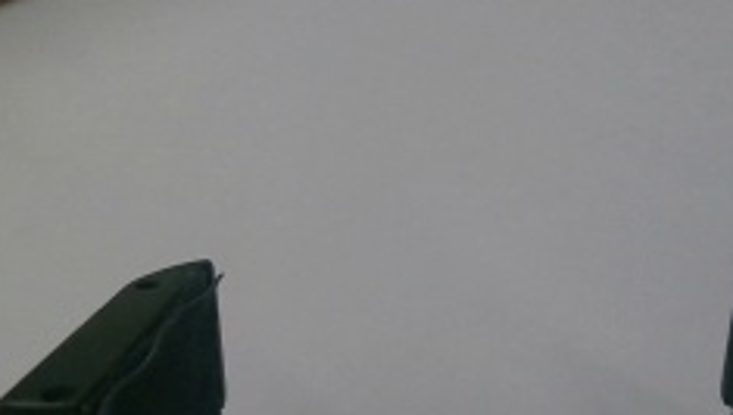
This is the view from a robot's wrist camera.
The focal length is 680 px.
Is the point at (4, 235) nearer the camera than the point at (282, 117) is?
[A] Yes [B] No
[A]
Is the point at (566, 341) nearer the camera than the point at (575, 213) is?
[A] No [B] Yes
[B]
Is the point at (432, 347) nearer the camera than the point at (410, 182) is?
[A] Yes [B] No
[A]
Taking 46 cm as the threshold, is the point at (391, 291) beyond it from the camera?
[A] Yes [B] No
[B]
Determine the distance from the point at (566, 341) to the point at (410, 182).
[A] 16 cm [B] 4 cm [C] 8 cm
[C]
